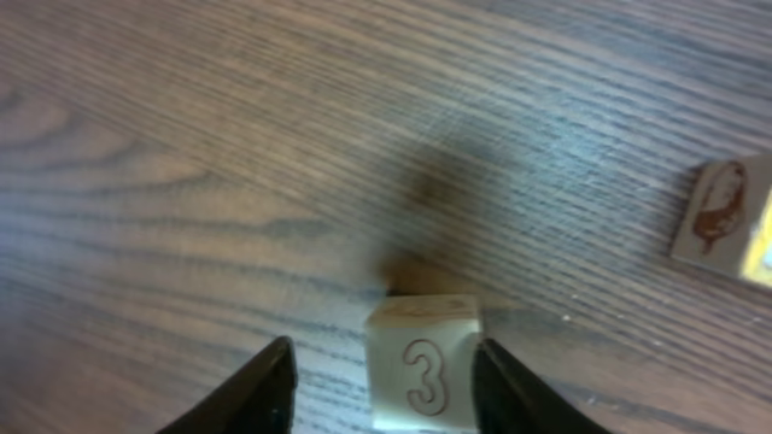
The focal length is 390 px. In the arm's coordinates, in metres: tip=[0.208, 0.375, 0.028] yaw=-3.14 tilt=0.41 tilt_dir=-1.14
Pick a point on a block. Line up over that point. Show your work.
Block: pixel (425, 329)
Going straight down, the gripper lands at: (383, 354)
Gap right in the picture ≈ 0.011 m
Gap up in the picture ≈ 0.007 m
Picture right, in the arm's axes = (cos(yaw), sin(yaw)) = (cos(-3.14), sin(-3.14)) = (-1.000, -0.002)
Picture up, in the arm's axes = (-sin(yaw), cos(yaw)) = (0.002, -1.000)
Move = gap right * picture right + gap up * picture up = 0.011 * (-1.000, -0.002) + 0.007 * (0.002, -1.000) = (-0.011, -0.007) m
Goal = tip + move = (0.208, 0.375) + (-0.011, -0.007) = (0.197, 0.368) m
Length of the move = sqrt((-0.011)^2 + (-0.007)^2) = 0.013 m
Lined up before the move (within 0.02 m)? 0.013 < 0.02, so yes
